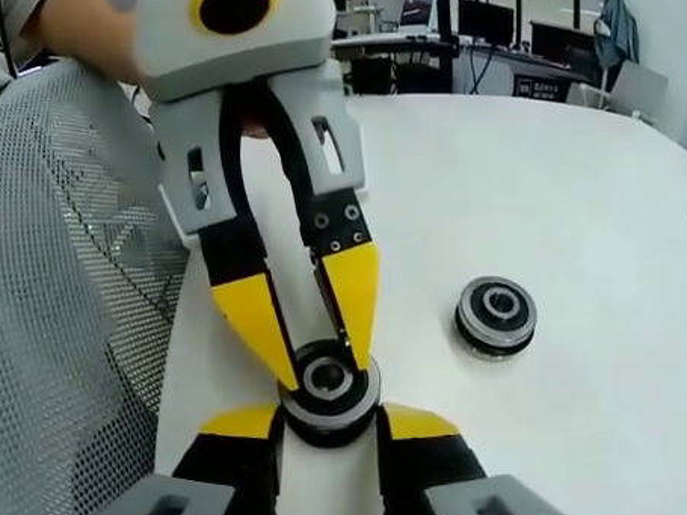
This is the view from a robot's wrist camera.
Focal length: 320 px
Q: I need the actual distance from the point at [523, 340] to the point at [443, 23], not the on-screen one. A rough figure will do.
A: 73 cm.
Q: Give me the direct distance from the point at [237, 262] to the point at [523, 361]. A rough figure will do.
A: 14 cm.
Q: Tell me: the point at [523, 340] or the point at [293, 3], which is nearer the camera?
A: The point at [293, 3].
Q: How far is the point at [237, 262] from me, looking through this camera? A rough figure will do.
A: 11 cm.
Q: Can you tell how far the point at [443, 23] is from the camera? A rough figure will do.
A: 56 cm.
